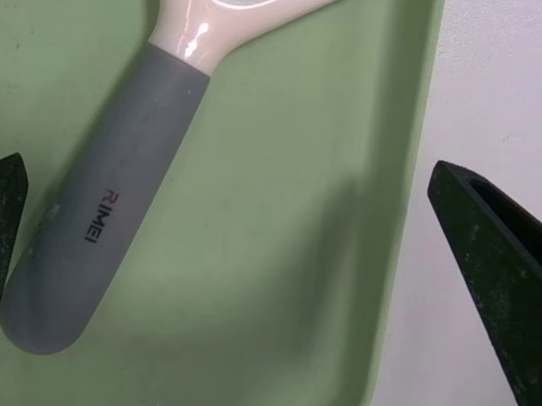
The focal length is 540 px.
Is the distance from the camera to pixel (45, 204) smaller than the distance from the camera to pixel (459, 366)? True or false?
True.
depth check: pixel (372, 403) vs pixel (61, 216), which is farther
pixel (372, 403)
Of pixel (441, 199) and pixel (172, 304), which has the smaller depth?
pixel (441, 199)
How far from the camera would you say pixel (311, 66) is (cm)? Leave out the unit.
14.3
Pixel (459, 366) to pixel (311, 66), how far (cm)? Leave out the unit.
11.2
